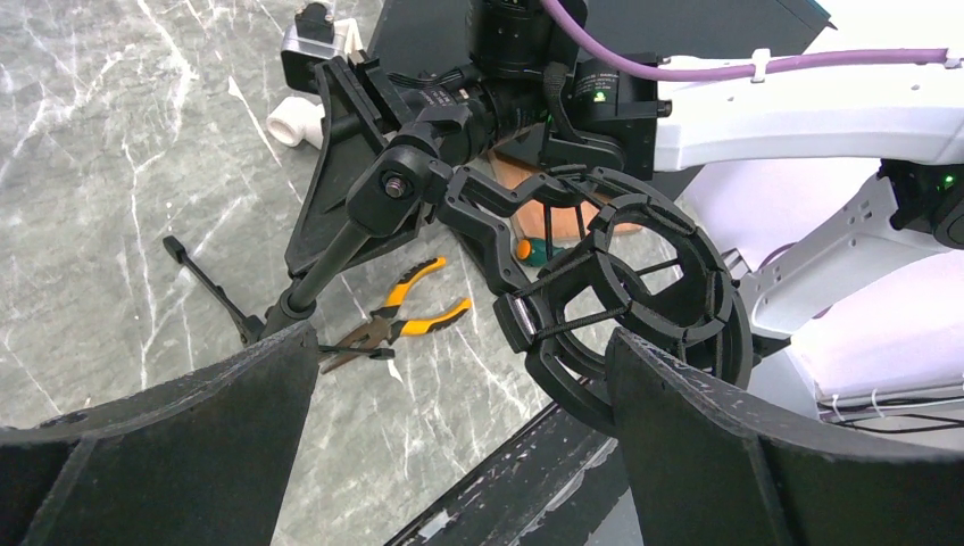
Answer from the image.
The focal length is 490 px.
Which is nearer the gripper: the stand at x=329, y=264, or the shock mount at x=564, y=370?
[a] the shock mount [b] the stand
a
